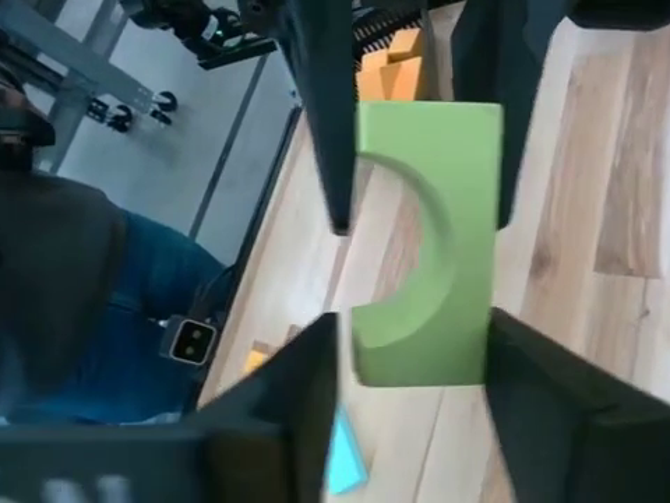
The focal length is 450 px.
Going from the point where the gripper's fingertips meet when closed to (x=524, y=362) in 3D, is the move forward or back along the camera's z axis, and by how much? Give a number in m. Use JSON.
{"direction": "back", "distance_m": 0.031}

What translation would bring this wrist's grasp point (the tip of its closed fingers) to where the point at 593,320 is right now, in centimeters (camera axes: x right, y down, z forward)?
(15.8, 2.7, 18.7)

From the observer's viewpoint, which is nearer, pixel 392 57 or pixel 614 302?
pixel 614 302

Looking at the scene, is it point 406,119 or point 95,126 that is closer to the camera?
point 406,119

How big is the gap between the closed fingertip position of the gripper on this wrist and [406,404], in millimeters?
270

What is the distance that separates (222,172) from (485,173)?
2.243m

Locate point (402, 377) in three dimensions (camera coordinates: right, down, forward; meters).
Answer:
(0.016, 0.030, 0.106)

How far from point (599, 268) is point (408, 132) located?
27.3 cm

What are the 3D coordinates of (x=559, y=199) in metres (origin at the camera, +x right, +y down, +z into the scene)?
(0.173, -0.040, 0.341)

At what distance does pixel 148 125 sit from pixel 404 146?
3.149 m

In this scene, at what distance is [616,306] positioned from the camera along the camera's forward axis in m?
0.290

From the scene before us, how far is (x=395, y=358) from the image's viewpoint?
105mm

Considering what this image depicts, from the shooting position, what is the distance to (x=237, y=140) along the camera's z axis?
2.251 metres

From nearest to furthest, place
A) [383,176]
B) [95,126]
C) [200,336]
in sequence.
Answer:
[383,176]
[200,336]
[95,126]

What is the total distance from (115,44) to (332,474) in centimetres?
326.7

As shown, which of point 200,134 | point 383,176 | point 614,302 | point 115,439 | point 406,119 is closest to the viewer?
point 115,439

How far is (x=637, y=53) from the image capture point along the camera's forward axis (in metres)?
0.344

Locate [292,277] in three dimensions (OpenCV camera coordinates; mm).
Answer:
(-45, 28, 486)

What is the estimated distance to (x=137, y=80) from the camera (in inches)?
115.13

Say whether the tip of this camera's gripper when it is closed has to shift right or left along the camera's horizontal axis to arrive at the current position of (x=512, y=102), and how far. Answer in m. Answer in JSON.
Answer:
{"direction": "right", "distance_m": 0.024}

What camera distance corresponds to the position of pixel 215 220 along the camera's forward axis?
2.115 meters

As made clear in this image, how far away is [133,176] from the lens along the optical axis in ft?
9.008

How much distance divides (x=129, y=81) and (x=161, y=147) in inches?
18.12

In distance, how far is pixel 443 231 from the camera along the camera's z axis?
0.335ft

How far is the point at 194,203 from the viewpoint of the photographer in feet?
7.398

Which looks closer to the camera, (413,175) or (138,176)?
(413,175)

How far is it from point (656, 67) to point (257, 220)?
0.420 metres
